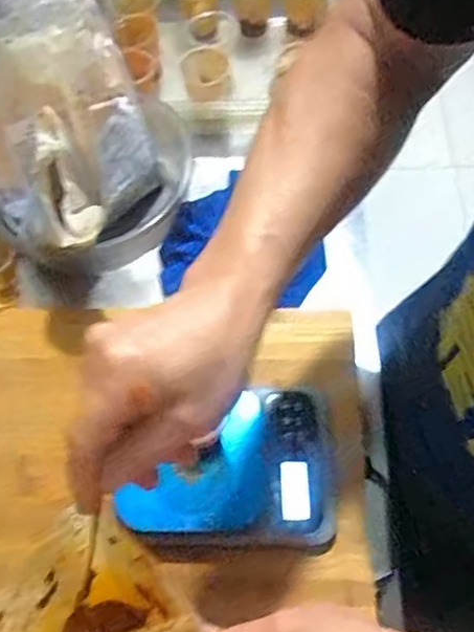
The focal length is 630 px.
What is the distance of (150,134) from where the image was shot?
767 mm

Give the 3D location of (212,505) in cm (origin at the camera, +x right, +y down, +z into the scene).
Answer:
(-2.2, 17.2, 56.7)

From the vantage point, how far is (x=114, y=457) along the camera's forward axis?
32.9cm

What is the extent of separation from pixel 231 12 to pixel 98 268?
40.8cm

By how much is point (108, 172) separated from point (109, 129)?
0.148 ft

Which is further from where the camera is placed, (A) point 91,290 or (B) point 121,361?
(A) point 91,290

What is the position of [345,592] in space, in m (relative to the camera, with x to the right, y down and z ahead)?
(0.096, 0.245, 0.559)

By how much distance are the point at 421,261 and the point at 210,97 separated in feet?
1.107

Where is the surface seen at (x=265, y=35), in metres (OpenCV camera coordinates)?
(0.038, -0.396, 0.915)

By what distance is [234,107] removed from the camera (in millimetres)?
802

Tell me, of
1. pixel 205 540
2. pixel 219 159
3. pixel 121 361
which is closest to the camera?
pixel 121 361

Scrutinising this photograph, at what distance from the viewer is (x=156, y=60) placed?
82.8cm

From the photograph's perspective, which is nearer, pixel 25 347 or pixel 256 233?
pixel 256 233

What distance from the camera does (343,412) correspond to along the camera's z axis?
24.82 inches

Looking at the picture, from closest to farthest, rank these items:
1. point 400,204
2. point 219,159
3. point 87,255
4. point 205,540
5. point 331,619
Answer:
point 331,619 → point 205,540 → point 400,204 → point 87,255 → point 219,159

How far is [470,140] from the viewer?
59.4 centimetres

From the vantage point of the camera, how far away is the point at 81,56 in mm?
621

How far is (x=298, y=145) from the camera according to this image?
0.409 meters

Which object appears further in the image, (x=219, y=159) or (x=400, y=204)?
(x=219, y=159)

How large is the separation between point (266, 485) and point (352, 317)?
0.212 m

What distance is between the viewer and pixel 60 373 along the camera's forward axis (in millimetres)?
662

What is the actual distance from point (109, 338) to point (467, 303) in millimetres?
214

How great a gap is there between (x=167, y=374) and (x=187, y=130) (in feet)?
1.836
